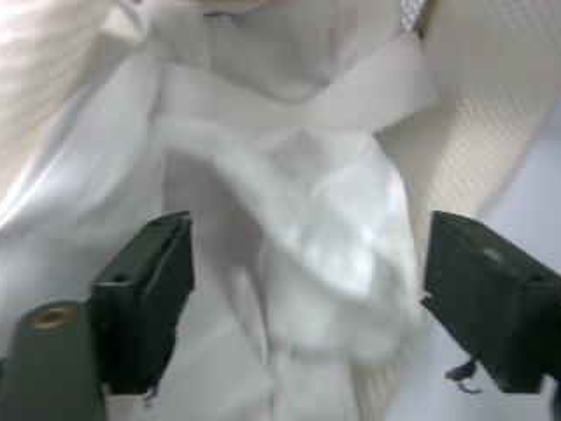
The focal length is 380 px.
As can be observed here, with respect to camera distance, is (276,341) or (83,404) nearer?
(83,404)

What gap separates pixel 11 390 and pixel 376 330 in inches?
3.87

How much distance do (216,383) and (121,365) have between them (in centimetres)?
7.8

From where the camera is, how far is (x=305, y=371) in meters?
0.120

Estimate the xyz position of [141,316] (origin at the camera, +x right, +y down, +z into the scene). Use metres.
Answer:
(-0.024, 0.018, 0.066)

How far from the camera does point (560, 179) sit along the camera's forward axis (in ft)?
0.577

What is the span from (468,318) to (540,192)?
13.3 centimetres

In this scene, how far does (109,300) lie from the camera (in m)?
0.064

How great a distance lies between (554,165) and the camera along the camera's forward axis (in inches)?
7.09

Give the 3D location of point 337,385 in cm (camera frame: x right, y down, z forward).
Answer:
(1.8, 5.4, 11.8)

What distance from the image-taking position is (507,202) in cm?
17.5

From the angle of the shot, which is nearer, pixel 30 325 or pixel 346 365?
pixel 30 325

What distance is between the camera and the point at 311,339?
119 mm

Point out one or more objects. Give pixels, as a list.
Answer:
- bag (504, 79)
- shirt (295, 202)

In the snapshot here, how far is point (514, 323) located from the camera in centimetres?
6.5

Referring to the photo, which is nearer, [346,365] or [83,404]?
[83,404]

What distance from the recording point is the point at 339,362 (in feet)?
0.393
